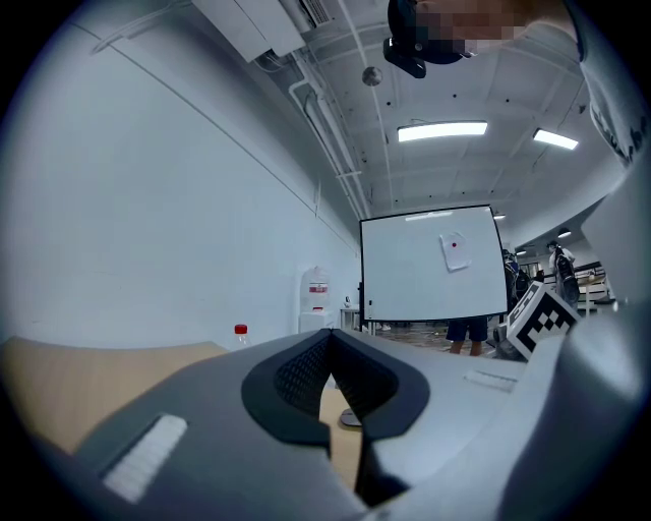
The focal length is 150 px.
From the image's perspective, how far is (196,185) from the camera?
2.105 feet

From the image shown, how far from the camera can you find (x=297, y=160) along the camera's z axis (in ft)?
5.25

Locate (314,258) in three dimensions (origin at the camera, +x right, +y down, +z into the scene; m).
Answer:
(-0.150, -0.002, 1.857)

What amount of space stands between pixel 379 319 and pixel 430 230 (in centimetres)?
77.4

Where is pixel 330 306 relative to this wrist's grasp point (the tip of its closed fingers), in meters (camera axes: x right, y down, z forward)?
(0.024, 0.460, 1.494)

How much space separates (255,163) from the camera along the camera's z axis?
1.04 m

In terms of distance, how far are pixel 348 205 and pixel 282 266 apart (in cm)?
263.0

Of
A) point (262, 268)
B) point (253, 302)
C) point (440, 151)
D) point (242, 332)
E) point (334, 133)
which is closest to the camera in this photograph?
point (242, 332)

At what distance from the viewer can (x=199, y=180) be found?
654 millimetres

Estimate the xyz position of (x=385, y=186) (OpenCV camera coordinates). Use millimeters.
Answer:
(1374, -1724, 3324)

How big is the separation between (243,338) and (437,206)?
5004 millimetres

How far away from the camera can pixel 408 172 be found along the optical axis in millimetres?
2764

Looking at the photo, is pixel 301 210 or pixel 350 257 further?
pixel 350 257

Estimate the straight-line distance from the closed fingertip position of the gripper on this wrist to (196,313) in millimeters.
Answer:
889

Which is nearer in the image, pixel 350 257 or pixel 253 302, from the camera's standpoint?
pixel 253 302

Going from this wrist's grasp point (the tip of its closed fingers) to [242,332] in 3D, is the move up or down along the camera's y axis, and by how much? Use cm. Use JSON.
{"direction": "down", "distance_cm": 12.6}

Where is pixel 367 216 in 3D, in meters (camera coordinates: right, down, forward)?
(0.838, -0.889, 3.052)

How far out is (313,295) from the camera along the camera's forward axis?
1.50 metres

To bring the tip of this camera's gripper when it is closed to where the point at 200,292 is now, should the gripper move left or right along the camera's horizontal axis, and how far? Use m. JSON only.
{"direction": "left", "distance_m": 0.673}

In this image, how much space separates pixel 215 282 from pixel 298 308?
887 mm

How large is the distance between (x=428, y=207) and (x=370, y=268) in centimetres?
393.7

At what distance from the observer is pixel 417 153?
228.7 centimetres

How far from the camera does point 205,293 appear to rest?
27.28 inches

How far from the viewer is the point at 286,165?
1405 millimetres

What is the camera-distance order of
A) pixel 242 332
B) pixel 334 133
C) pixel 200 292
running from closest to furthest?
pixel 242 332
pixel 200 292
pixel 334 133

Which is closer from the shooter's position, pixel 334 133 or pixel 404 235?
pixel 404 235

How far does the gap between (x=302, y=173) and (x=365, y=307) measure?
64.19 inches
